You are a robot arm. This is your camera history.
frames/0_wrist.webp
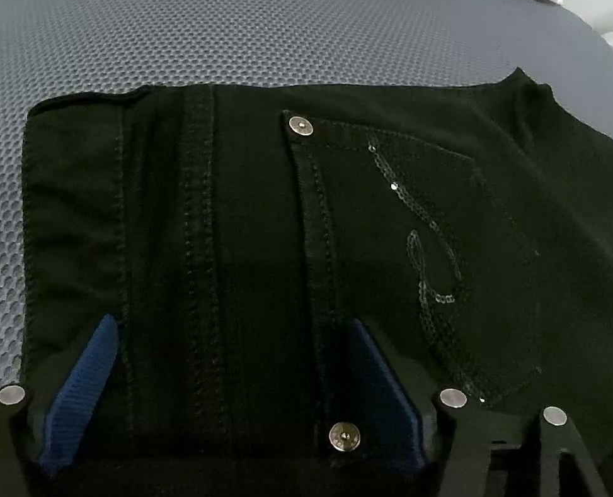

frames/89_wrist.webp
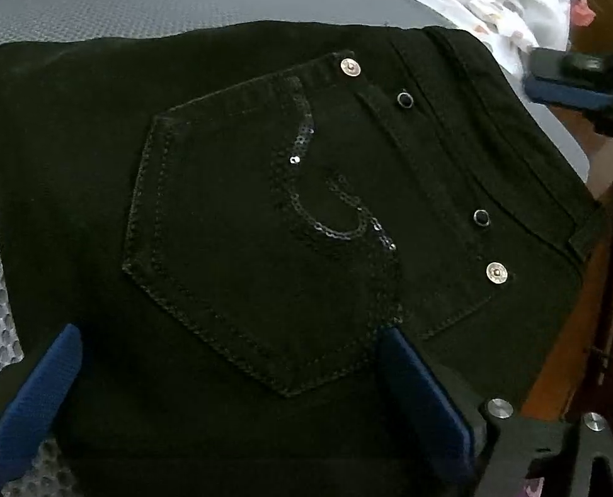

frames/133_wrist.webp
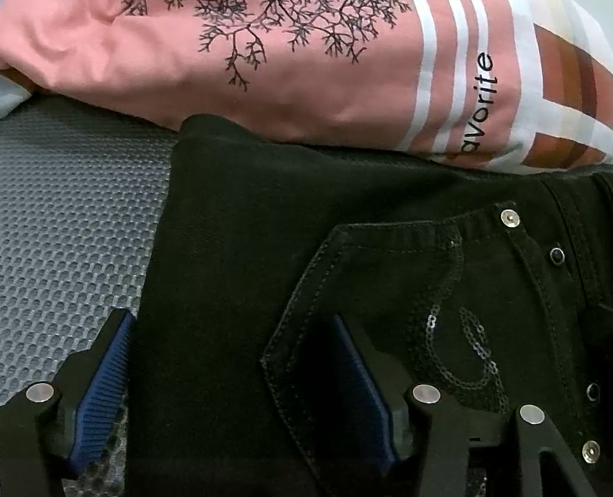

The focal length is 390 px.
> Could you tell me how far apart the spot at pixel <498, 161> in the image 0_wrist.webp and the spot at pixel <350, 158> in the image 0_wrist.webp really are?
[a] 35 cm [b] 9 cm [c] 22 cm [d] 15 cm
[b] 9 cm
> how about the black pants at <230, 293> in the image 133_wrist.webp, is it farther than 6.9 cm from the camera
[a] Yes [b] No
[a] Yes
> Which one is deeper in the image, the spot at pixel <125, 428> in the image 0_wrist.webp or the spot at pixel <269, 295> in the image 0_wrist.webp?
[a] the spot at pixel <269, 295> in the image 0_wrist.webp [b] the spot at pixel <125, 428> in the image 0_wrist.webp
[a] the spot at pixel <269, 295> in the image 0_wrist.webp
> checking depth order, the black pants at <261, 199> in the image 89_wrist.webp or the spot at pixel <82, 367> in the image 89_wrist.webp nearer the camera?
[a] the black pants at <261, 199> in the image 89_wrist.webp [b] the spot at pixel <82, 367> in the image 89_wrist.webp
[b] the spot at pixel <82, 367> in the image 89_wrist.webp
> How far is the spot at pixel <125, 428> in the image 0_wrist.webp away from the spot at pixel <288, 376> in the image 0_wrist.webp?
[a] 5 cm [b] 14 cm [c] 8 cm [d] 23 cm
[a] 5 cm
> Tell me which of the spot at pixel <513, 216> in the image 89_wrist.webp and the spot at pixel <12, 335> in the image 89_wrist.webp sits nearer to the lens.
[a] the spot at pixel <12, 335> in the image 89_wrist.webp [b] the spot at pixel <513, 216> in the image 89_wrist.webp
[a] the spot at pixel <12, 335> in the image 89_wrist.webp
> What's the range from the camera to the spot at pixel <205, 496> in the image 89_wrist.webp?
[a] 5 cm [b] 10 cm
[b] 10 cm
